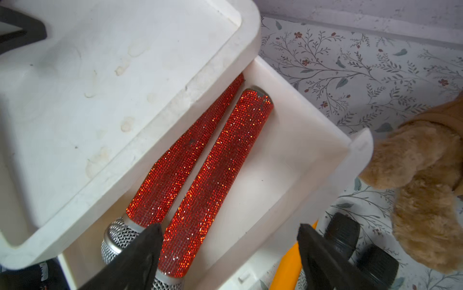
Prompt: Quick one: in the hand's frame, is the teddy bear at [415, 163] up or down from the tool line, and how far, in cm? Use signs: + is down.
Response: 2.6

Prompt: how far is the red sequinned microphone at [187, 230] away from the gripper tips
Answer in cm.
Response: 6.7

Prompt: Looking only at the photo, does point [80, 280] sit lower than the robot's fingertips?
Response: yes

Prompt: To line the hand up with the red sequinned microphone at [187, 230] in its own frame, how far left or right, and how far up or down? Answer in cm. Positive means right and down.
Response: -3.9, 4.2

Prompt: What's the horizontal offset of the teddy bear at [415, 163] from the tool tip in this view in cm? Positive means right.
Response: 23.4

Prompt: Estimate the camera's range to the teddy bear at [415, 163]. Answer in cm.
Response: 20.5

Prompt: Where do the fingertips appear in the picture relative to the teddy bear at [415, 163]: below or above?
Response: below

